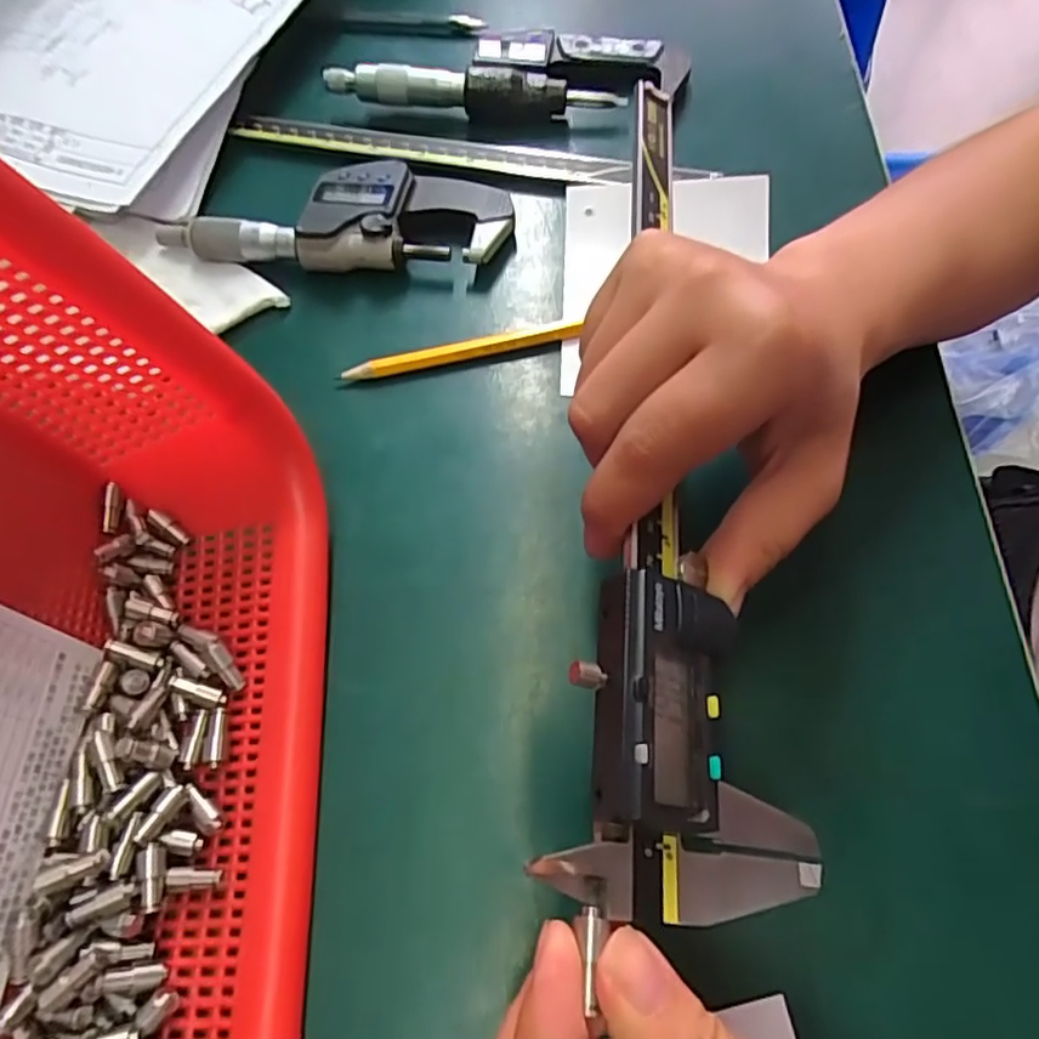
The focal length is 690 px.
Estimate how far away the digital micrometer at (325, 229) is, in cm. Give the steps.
Opposite edges: (156, 231), (514, 213)
Actual span ≈ 16.5 cm
Span in the image = √((514 - 156)² + (231 - 213)²) = 358 px
Distance = focal length × actual span / span in the image = 690 × 16.5 / 358 = 31.8 cm
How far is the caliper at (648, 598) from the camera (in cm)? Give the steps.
Opposite edges: (637, 84), (801, 901)
Actual span ≈ 25.0 cm
Span in the image = √((801 - 637)² + (901 - 84)²) = 833 px
Distance = focal length × actual span / span in the image = 690 × 25.0 / 833 = 20.7 cm
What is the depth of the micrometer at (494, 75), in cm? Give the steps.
Opposite edges: (324, 84), (689, 65)
Actual span ≈ 19.1 cm
Span in the image = √((689 - 324)² + (84 - 65)²) = 365 px
Distance = focal length × actual span / span in the image = 690 × 19.1 / 365 = 36.1 cm
